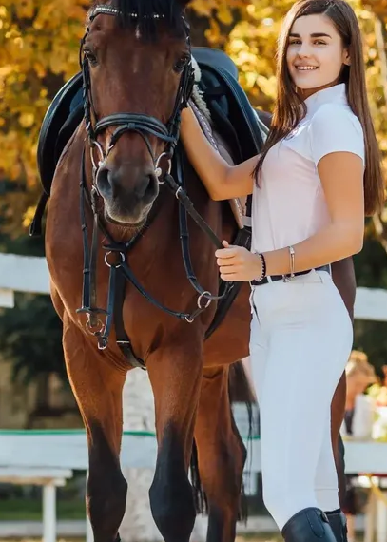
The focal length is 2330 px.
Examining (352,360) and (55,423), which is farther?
(55,423)

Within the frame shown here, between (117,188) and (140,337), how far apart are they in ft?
3.84

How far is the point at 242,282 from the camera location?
335 inches

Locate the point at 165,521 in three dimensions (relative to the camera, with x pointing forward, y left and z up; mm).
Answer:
(7206, 86, -777)

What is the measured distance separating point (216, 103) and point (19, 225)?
1396 cm

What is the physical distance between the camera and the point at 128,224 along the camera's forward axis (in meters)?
6.47

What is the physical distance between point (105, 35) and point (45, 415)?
3292 centimetres

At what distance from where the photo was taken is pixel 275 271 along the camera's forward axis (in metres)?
6.12

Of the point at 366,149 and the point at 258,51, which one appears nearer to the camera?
the point at 366,149

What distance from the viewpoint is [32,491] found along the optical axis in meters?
38.1

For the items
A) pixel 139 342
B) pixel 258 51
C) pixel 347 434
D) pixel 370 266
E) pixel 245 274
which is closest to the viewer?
pixel 245 274

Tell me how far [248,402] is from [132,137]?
5.30 m

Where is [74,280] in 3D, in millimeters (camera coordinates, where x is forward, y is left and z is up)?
(7449, 380, -29)

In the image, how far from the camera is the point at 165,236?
24.2 feet

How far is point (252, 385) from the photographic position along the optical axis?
11.6 meters

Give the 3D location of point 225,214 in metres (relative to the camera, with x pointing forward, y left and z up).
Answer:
(8.23, -0.11, 0.20)

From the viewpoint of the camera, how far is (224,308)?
26.3 feet

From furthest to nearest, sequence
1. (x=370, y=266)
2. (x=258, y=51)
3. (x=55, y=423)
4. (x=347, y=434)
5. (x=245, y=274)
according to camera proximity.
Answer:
(x=55, y=423) > (x=370, y=266) > (x=258, y=51) > (x=347, y=434) > (x=245, y=274)

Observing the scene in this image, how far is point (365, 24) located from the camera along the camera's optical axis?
20.9 metres

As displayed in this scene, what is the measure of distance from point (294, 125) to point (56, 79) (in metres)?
11.5

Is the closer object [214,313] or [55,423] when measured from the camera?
[214,313]

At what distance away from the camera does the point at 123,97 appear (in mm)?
6523

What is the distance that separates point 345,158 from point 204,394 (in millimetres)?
3662
